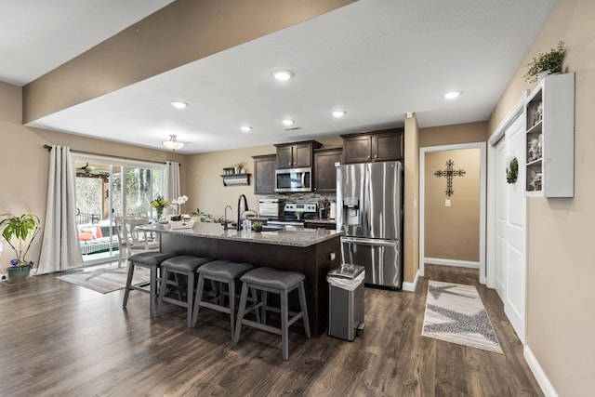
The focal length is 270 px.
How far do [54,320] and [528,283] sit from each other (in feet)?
14.9

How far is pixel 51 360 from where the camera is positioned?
216 centimetres

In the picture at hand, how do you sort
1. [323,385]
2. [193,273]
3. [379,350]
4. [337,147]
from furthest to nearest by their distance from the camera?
[337,147] > [193,273] > [379,350] > [323,385]

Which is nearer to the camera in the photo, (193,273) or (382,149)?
(193,273)

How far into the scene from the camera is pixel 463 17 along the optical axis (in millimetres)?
1789

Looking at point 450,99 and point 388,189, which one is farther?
point 388,189

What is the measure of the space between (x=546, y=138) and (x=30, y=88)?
6.26 meters

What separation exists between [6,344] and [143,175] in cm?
447

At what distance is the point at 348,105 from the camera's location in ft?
11.4

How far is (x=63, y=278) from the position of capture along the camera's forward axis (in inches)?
172

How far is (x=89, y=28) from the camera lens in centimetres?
278

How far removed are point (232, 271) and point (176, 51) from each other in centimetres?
207

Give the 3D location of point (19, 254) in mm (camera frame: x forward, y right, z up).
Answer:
(4375, -4473, -899)

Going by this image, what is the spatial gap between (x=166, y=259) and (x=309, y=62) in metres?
2.55

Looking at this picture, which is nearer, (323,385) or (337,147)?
(323,385)

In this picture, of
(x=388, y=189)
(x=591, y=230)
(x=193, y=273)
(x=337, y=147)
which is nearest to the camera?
(x=591, y=230)

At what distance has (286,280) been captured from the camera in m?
2.26

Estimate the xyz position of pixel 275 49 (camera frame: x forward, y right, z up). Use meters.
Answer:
(2.14, -0.17, 1.17)

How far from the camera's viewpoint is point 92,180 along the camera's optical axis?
17.8 feet

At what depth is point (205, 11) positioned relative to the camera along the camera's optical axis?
2.29 meters

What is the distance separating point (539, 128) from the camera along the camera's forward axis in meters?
1.77

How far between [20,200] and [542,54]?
6744 millimetres

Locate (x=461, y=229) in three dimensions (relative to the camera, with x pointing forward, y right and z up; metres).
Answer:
(5.14, 3.11, -0.58)
